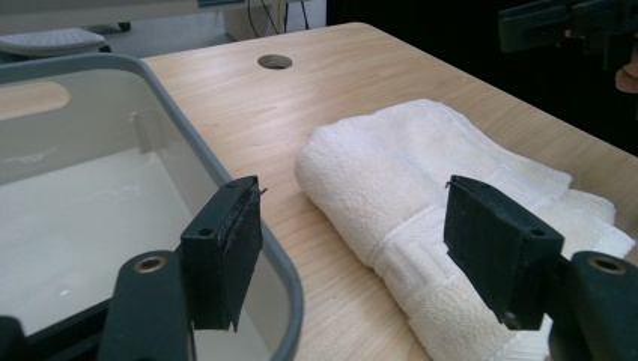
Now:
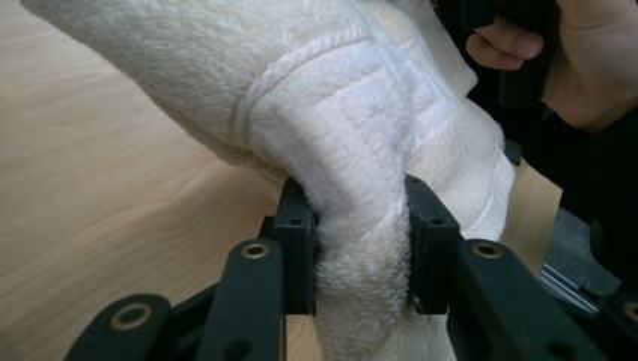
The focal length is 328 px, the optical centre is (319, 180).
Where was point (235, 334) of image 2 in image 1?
on the gripper
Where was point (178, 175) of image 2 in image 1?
hidden
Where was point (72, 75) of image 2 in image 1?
[259, 109]
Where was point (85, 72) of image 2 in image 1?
[267, 107]
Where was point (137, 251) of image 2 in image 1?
[319, 246]
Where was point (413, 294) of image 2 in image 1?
on the gripper
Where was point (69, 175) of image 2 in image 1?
[265, 182]
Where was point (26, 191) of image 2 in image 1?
hidden
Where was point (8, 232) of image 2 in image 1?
hidden
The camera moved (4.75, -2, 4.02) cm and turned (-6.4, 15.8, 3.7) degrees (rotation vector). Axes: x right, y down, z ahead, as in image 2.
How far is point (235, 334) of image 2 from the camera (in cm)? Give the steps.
Same point in image 1: it moves with the camera, so can't triangulate
Depth ~ 4.8 cm
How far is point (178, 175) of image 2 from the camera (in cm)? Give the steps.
Same point in image 1: hidden, so can't triangulate
Depth ~ 24.8 cm
